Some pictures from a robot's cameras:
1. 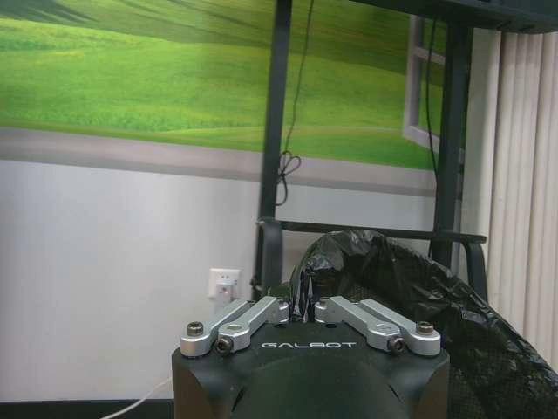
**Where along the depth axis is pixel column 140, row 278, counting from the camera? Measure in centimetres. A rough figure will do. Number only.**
94

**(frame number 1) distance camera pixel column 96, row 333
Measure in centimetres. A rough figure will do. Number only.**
92

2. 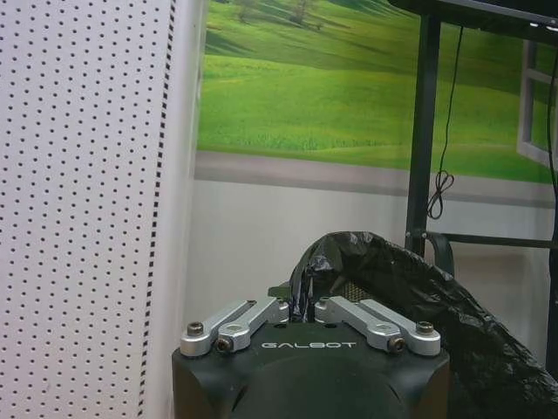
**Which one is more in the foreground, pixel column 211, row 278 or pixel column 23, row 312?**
pixel column 23, row 312

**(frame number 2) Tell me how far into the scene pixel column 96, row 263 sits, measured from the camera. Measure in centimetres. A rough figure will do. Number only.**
46

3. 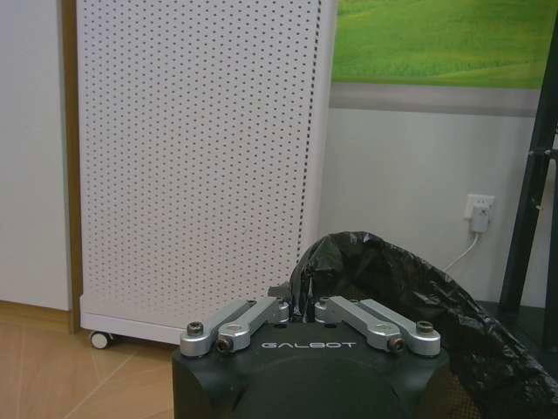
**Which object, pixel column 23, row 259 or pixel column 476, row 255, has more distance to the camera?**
pixel column 476, row 255

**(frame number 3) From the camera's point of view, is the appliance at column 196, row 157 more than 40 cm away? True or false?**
true

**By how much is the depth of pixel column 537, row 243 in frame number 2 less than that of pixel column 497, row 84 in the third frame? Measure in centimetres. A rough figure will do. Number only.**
24

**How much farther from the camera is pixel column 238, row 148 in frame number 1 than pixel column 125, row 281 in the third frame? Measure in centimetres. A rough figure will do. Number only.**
16

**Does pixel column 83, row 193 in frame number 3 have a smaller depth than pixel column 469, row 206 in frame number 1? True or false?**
true

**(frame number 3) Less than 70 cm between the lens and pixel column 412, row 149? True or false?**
false

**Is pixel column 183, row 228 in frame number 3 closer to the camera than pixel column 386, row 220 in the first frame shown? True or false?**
true

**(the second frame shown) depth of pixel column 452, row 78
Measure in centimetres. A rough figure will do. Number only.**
111

